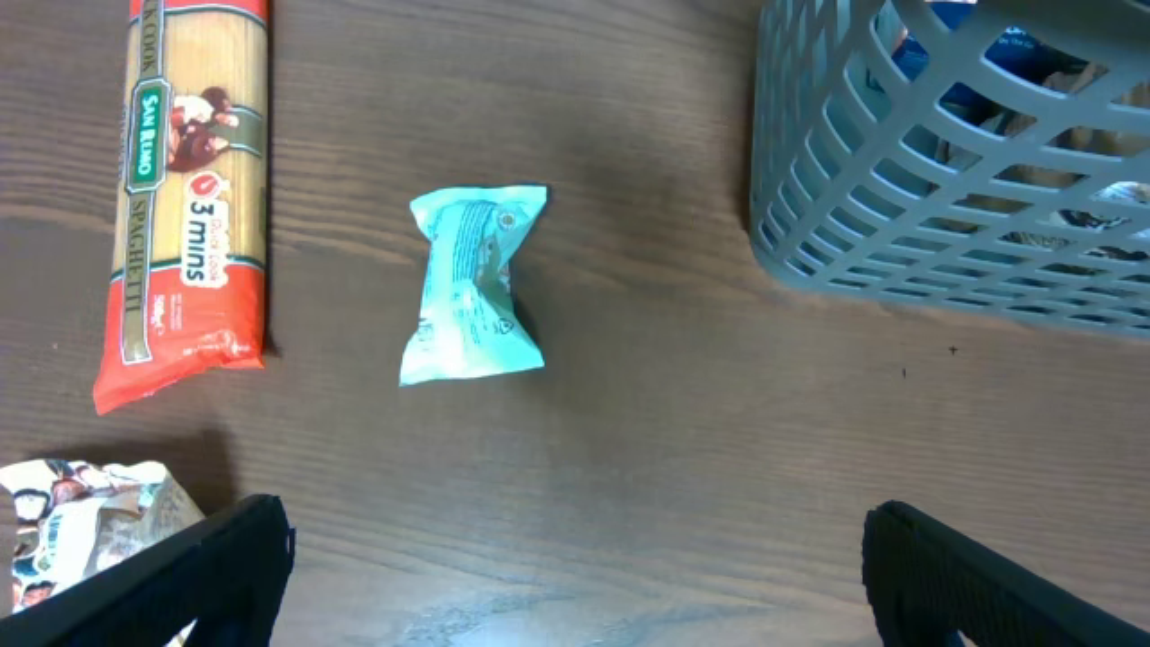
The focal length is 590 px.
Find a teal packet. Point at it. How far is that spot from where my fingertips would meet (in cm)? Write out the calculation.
Where the fingertips would meet: pixel (573, 530), depth ~ 9.5 cm
Teal packet: pixel (471, 286), depth ~ 31.5 cm
Ahead = object depth - fingertip depth = 31.5 - 9.5 = 22.0 cm
Right of the fingertips ~ -5.7 cm
Down from the fingertips ~ -5.4 cm
Straight-line distance = sqrt(ahead**2 + right**2 + down**2) = sqrt(22.0**2 + (-5.7)**2 + (-5.4)**2) = 23.4 cm
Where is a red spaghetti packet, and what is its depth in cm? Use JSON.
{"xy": [194, 180], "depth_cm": 34.7}
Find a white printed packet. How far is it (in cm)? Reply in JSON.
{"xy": [72, 522], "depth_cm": 29.6}
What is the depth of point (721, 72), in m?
0.42
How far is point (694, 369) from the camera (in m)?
0.36
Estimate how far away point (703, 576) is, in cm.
33.1
